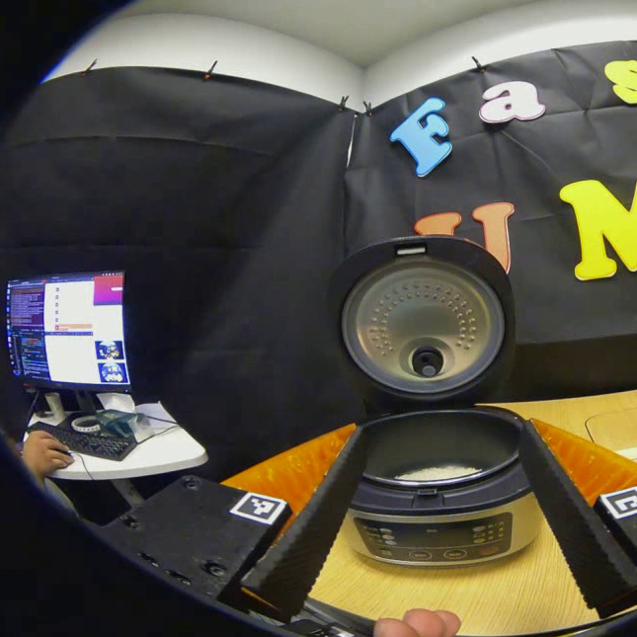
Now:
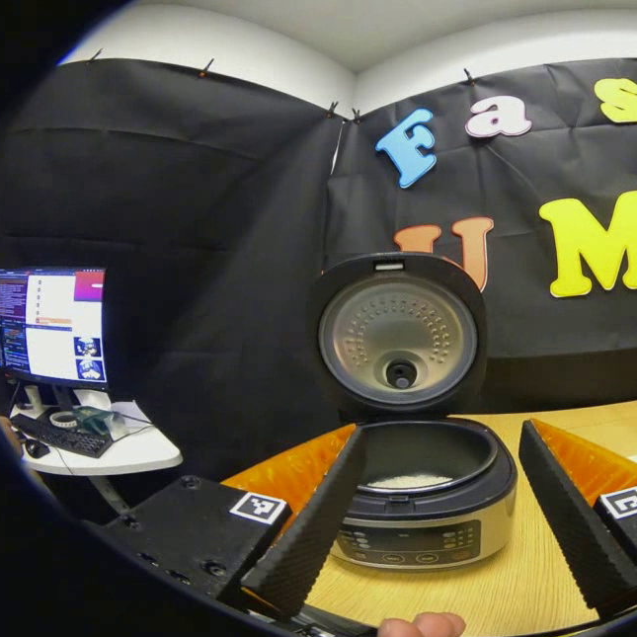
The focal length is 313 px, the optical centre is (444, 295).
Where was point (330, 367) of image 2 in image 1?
[354, 358]
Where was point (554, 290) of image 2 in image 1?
[579, 273]
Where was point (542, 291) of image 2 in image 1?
[567, 275]
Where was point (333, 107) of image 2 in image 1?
[343, 101]
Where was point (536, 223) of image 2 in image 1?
[557, 206]
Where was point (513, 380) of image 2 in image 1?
[542, 366]
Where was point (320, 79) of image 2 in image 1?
[328, 75]
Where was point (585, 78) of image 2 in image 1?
[594, 61]
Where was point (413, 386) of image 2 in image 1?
[440, 374]
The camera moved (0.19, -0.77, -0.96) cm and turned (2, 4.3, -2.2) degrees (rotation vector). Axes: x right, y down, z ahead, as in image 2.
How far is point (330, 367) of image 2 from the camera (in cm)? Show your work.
In image 1: (354, 358)
Lens distortion: too large to triangulate
Depth ≈ 34.8 cm
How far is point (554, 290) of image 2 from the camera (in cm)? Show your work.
In image 1: (579, 273)
Lens distortion: too large to triangulate
Depth ≈ 74.7 cm
